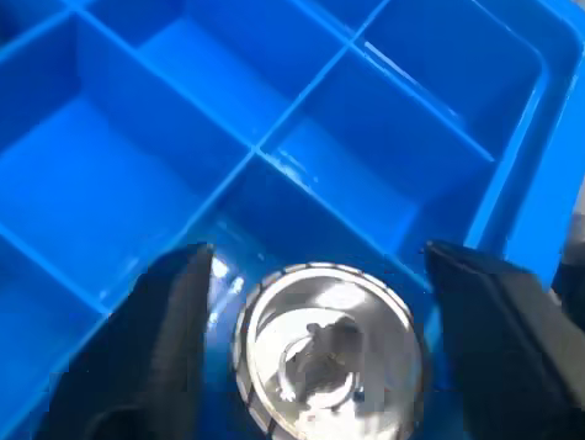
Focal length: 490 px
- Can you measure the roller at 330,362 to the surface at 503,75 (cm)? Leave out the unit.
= 13.6
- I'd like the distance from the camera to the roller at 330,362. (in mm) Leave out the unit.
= 97
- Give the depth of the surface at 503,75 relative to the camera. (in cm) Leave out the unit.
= 18.0
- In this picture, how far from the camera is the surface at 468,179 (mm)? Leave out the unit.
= 155
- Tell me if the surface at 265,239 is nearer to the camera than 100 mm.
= No
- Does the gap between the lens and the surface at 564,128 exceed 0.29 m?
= No
